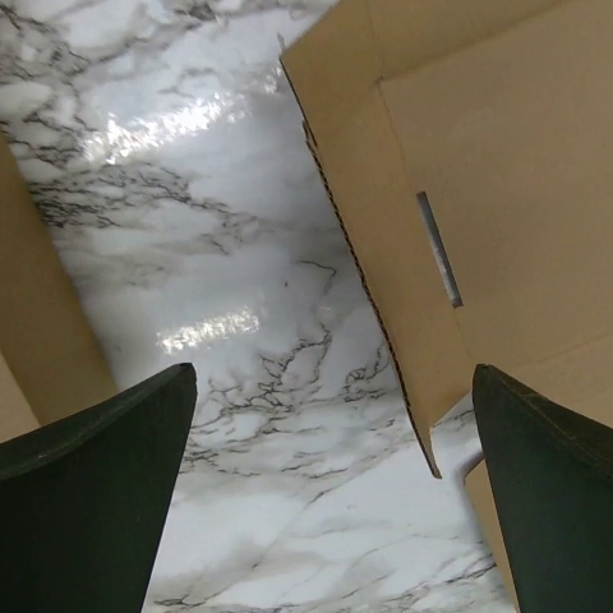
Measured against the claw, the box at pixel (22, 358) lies left.
